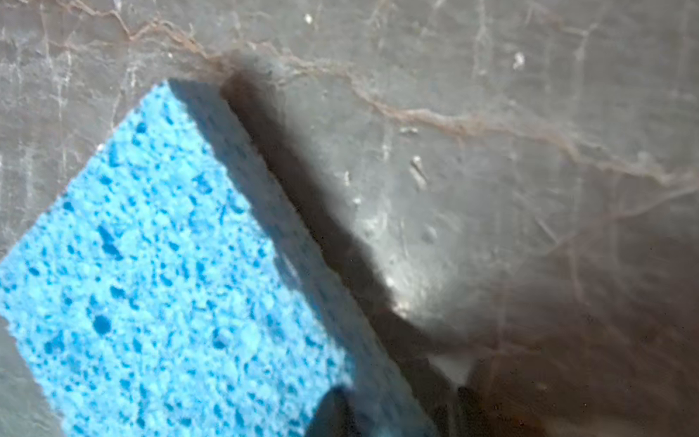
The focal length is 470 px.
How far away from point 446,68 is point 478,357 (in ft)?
0.18

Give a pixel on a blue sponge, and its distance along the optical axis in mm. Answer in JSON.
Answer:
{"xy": [179, 310], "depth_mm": 104}

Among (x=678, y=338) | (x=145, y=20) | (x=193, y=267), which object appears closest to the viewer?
(x=678, y=338)

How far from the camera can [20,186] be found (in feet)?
0.49

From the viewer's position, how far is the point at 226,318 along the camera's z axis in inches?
3.95

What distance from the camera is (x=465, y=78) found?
9.0 cm

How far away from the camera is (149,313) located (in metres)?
0.11

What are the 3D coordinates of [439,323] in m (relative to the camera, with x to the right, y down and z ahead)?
(0.019, 0.020, 0.100)

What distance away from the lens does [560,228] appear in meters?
0.09

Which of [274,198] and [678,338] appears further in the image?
[274,198]

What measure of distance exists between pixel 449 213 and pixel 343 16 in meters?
0.04

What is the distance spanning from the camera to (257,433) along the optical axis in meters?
0.10

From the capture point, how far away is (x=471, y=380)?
0.10m

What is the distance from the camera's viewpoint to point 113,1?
125mm

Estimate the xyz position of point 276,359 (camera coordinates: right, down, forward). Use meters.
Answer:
(-0.014, 0.025, 0.098)

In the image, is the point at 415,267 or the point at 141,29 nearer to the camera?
the point at 415,267

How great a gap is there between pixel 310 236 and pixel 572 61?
6.4 cm

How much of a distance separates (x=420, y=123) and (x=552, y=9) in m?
0.03
